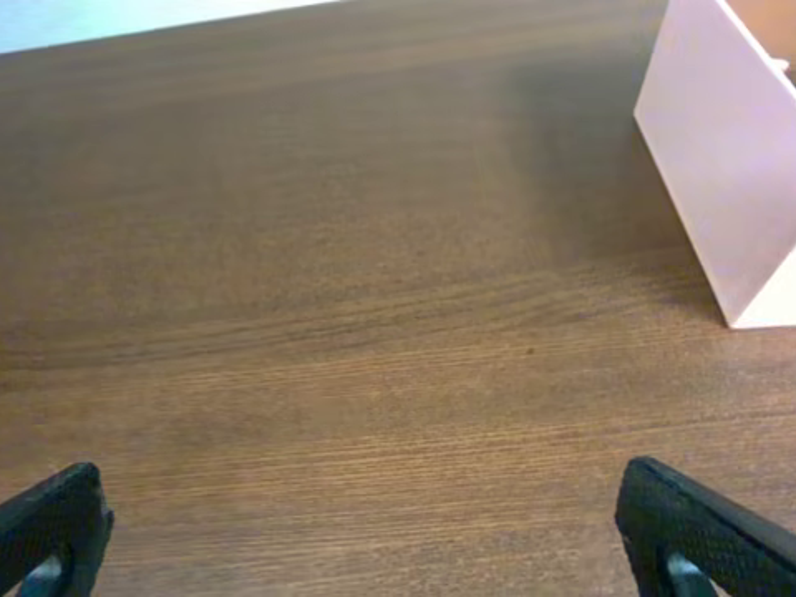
Distance from the claw tips to the box @ [785, 204] is estimated at 23.4 cm.
